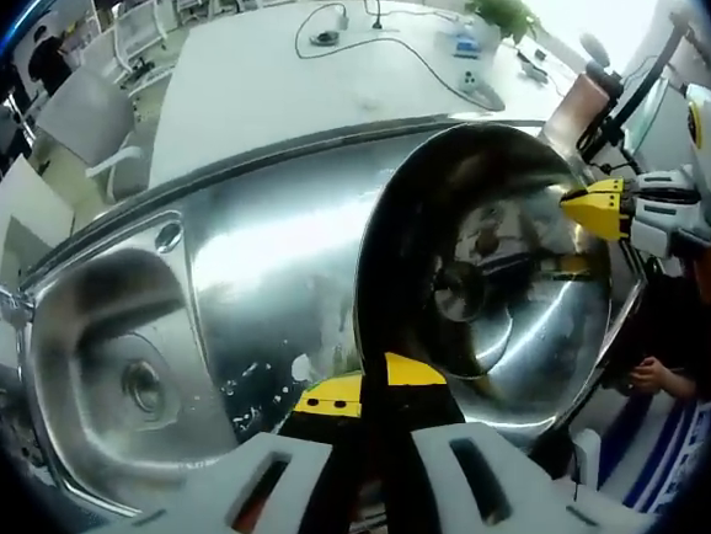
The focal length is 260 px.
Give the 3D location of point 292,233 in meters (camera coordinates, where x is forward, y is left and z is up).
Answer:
(0.248, 0.062, 0.033)

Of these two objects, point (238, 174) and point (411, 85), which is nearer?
point (238, 174)

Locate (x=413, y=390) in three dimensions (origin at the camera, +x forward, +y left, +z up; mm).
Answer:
(80, -20, -42)

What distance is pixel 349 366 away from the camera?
209mm

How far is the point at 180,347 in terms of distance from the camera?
0.316 m

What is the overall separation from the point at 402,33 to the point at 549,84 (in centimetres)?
67.4

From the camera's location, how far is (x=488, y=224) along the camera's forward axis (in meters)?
0.145

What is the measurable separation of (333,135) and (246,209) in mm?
137

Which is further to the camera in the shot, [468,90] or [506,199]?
[468,90]

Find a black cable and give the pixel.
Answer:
(377, 25)

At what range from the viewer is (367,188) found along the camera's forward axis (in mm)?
273

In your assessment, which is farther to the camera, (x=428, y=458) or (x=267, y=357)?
(x=267, y=357)

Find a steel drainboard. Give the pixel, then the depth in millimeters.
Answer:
(263, 278), 230 millimeters

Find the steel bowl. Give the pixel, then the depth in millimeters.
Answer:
(497, 278), 157 millimeters

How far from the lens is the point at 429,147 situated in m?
0.109

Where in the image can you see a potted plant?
[497,9]

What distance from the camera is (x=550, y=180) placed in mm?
130

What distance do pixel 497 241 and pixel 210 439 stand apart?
1.406 feet

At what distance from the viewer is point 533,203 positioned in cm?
14.0

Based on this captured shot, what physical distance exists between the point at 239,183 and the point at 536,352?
32.6 cm

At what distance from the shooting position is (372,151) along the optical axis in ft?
0.963

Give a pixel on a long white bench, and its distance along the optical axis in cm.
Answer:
(325, 81), 42.1 cm
